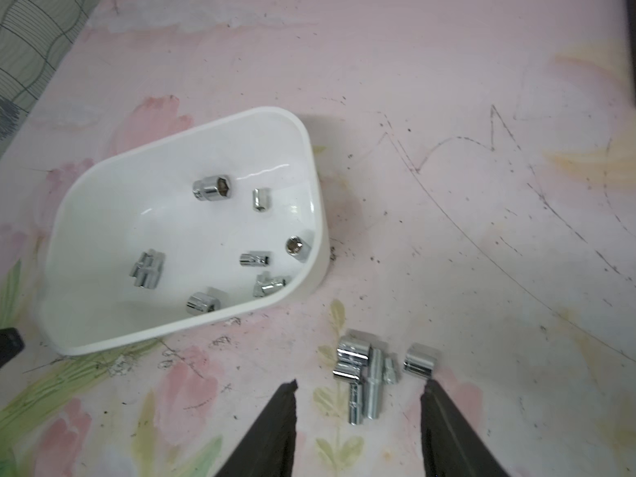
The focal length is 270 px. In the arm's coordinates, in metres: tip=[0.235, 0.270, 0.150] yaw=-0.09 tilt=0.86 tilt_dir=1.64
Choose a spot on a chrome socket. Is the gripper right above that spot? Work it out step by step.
Chrome socket: at (213, 188)
Where the gripper would land: (387, 376)
Offset right in the image ≈ -0.169 m
Offset up in the image ≈ 0.161 m
Image right, in the arm's axes = (cos(yaw), sin(yaw)) = (cos(-0.09), sin(-0.09)) = (0.996, -0.090)
Image up, in the arm's axes = (-sin(yaw), cos(yaw)) = (0.090, 0.996)
Move = offset right × image right + offset up × image up = -0.169 × (0.996, -0.090) + 0.161 × (0.090, 0.996) = (-0.154, 0.176) m
Goal = tip + move = (0.235, 0.270) + (-0.154, 0.176) = (0.081, 0.446) m
Length of the move = √((-0.154)² + 0.176²) = 0.234 m
Lined up (within 0.02 m)? 0.234 ≥ 0.02, so no
